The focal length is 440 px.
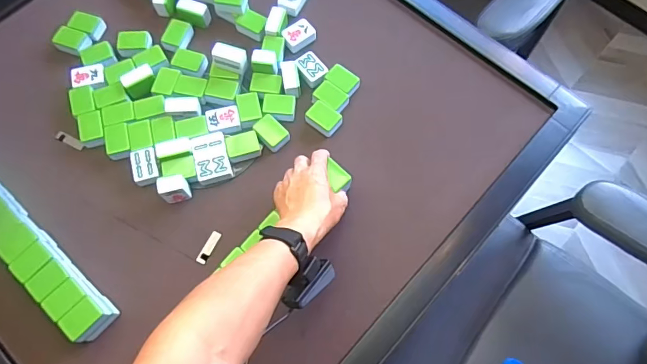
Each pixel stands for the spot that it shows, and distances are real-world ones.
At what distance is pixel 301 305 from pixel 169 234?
0.269m

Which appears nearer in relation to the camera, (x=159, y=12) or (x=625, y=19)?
(x=159, y=12)

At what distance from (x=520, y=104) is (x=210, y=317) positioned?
1.987ft

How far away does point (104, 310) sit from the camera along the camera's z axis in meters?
0.597

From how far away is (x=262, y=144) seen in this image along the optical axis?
0.698 meters

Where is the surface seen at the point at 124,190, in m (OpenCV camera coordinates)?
(-0.313, 0.014, 0.690)

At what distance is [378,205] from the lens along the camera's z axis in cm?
71.8

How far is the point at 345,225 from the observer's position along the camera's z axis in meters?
0.702

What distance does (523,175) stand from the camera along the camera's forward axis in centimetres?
68.2

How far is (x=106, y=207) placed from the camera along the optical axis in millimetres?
691

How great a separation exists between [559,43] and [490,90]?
3.307ft

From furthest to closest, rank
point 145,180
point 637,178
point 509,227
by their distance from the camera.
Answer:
point 637,178 > point 509,227 > point 145,180

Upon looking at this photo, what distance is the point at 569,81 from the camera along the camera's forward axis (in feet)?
5.033

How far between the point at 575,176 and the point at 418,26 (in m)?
0.934

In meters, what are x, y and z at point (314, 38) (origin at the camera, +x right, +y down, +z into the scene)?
(-0.016, -0.249, 0.759)

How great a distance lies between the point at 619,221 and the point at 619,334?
0.306 meters

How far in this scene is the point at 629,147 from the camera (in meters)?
1.427

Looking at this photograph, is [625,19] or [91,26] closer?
[91,26]

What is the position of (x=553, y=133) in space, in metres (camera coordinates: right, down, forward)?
(0.373, -0.078, 0.711)

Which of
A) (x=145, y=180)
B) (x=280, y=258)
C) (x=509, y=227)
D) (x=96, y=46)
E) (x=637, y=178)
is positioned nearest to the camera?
(x=280, y=258)

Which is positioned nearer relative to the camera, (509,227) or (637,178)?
(509,227)

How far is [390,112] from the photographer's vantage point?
76.4cm

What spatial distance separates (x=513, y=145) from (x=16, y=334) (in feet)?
2.598
